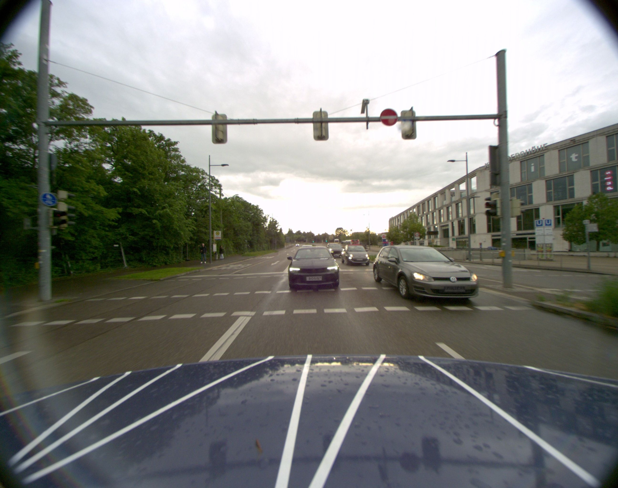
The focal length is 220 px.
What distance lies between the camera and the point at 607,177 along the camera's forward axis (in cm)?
2772

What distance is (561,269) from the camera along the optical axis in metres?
13.7

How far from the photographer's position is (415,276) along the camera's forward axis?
18.9 feet

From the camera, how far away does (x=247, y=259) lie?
26.9m

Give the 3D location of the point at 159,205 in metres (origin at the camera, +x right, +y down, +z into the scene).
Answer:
(-11.81, -3.15, 16.96)

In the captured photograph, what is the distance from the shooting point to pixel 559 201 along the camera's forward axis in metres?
31.3

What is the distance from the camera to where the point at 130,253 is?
16.0 m

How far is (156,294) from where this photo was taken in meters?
8.30

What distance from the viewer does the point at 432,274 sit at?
18.6 ft

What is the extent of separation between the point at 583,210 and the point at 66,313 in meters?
39.0

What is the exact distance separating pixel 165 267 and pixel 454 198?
61870mm

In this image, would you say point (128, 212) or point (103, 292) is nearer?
point (103, 292)

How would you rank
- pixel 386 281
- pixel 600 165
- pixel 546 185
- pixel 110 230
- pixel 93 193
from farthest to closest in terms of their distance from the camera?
pixel 546 185 > pixel 600 165 > pixel 110 230 > pixel 93 193 > pixel 386 281

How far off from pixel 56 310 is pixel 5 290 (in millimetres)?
5496

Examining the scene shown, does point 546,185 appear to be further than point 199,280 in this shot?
Yes

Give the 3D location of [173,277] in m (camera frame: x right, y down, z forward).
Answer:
(-7.76, 1.77, 12.35)

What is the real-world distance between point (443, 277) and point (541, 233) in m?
22.8

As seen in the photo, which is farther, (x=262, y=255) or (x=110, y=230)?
(x=262, y=255)

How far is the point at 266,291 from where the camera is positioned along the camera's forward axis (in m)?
7.94

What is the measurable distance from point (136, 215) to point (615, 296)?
2279 centimetres

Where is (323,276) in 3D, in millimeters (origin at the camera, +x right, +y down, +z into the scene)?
(496, 1080, 7847)

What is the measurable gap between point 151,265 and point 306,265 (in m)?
16.5

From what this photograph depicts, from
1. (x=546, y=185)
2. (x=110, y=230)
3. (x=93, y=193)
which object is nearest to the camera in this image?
(x=93, y=193)
